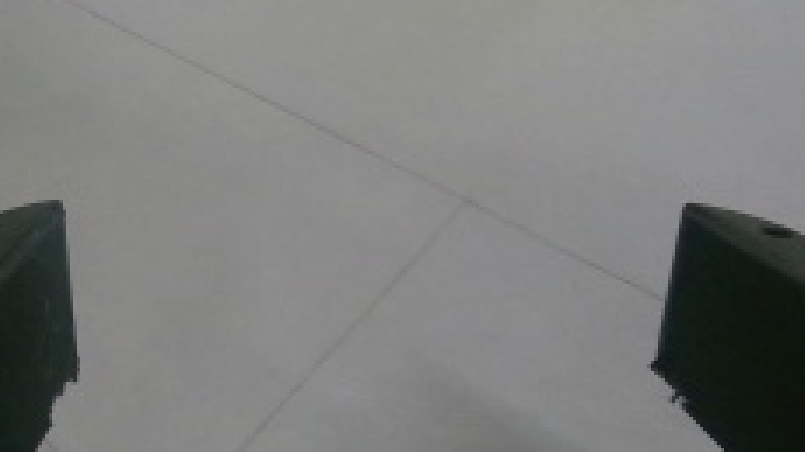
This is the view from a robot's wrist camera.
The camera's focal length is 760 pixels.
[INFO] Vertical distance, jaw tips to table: 3.9 cm
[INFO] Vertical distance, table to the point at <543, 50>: 0.0 cm
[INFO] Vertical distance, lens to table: 12.9 cm
